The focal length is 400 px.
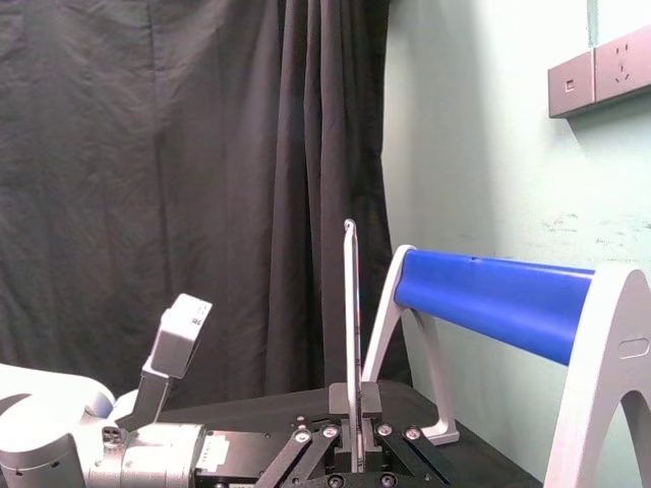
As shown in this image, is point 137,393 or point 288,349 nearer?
point 137,393

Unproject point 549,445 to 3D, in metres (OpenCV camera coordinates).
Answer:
(0.442, 0.392, 0.795)

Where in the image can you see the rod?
[350,305]

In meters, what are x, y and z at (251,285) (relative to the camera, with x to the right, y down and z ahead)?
(-0.225, 0.100, 1.158)

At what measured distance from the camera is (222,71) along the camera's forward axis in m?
1.165

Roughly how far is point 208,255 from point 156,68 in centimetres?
57.3

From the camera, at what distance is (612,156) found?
2.083 ft

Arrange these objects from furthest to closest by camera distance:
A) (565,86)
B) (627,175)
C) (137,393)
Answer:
1. (565,86)
2. (627,175)
3. (137,393)

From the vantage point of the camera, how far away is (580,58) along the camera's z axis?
0.638 m

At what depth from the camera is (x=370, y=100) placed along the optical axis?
1.044 m

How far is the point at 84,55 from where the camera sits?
1177mm

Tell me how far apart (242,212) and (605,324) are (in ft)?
3.349

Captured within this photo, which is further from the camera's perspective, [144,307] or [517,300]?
[144,307]

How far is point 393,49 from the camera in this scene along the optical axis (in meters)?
1.305

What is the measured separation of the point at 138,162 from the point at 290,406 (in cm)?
89.3

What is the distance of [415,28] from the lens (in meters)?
1.163

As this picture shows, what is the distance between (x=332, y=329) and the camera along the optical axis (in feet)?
3.064

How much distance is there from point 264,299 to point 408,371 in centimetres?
46.5
